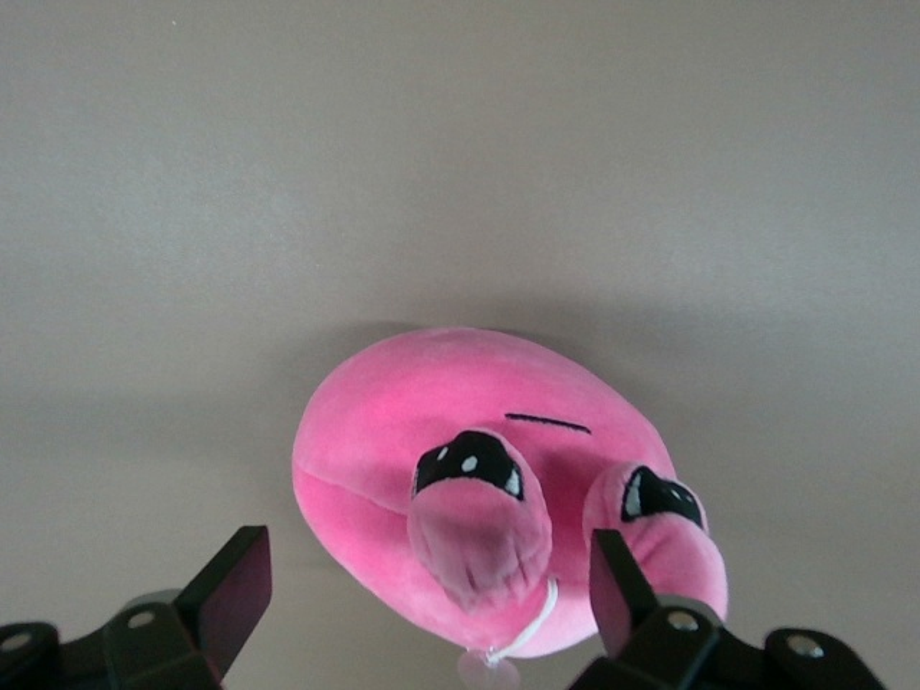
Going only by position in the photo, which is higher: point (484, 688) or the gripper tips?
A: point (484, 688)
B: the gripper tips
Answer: B: the gripper tips
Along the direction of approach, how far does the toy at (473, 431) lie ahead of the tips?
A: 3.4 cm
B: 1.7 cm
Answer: A: 3.4 cm
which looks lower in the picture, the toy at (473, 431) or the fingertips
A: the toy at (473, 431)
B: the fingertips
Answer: B: the fingertips
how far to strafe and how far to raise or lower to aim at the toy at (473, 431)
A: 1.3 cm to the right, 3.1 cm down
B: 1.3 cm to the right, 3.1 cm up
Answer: B: 1.3 cm to the right, 3.1 cm up
